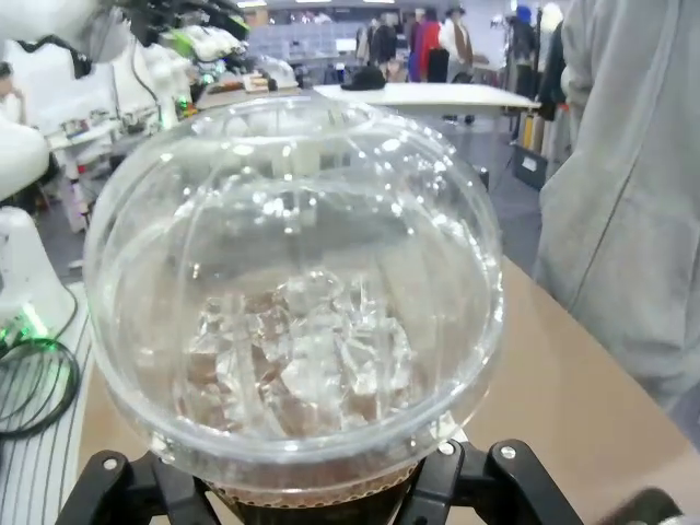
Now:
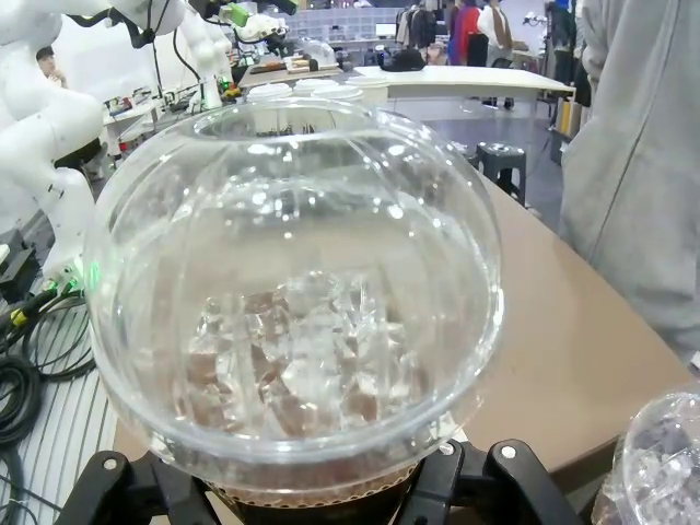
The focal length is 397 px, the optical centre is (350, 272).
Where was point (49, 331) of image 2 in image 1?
[3, 383]
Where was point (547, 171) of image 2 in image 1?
[510, 187]
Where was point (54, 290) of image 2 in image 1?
[4, 339]
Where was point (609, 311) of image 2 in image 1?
[594, 366]
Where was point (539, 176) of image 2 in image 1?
[501, 193]
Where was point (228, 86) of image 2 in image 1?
[186, 107]
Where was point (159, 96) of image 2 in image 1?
[117, 118]
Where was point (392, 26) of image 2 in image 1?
[352, 42]
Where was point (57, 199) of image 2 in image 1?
[3, 243]
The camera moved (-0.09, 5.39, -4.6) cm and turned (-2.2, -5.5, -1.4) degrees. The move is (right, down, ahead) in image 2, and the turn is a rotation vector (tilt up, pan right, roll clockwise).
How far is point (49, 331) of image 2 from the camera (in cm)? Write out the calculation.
Match in image 1: (3, 383)
Lens distortion: too large to triangulate
Estimated depth ≈ 63.6 cm
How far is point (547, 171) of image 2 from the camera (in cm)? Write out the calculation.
Match in image 1: (510, 187)
Lens distortion: too large to triangulate
Estimated depth ≈ 299.3 cm
